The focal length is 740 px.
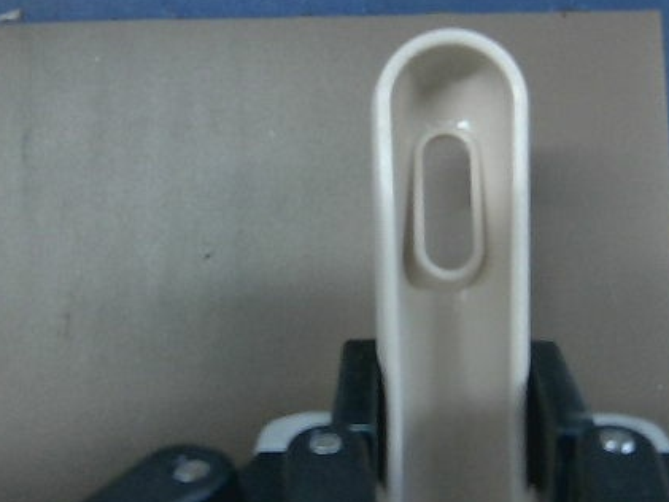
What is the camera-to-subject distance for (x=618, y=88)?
8.11 inches

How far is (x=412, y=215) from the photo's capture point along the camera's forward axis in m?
0.162

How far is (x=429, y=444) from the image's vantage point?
0.523 feet

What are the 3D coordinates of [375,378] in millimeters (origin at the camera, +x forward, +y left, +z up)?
(139, -8, -24)

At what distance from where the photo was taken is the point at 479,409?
0.155 meters

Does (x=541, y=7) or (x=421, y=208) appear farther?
(x=541, y=7)

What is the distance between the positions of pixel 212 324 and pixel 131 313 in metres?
0.023

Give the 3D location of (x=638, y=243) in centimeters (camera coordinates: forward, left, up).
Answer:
(20.4, -8.6, 0.2)

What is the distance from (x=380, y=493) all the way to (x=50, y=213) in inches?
5.19

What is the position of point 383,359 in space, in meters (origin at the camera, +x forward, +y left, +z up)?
(0.142, -0.009, -0.021)

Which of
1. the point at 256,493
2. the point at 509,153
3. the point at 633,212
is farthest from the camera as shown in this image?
the point at 633,212

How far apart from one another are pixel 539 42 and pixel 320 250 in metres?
0.087

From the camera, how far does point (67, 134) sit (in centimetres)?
21.9

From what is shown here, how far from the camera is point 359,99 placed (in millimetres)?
212

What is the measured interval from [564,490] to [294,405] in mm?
103

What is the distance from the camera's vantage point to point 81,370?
215 mm

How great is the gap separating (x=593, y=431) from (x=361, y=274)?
0.105 m

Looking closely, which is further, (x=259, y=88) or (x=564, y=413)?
(x=259, y=88)

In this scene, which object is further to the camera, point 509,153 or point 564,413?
point 509,153

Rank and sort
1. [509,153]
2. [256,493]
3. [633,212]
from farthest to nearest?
1. [633,212]
2. [509,153]
3. [256,493]

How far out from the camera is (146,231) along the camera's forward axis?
0.216 metres

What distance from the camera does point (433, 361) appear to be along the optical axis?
0.530 ft

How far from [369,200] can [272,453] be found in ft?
0.338
